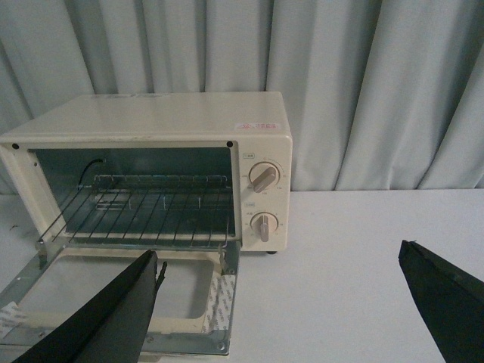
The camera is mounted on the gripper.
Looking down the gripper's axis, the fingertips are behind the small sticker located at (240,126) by 10.3 in.
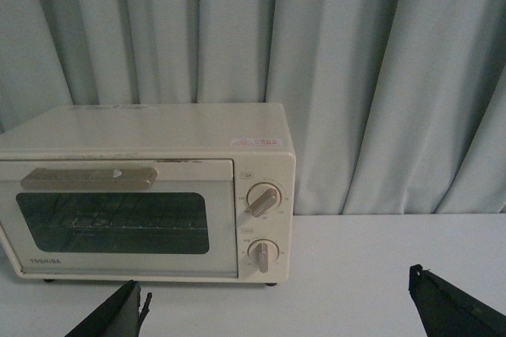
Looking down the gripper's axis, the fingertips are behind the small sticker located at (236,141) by 10.1 in.
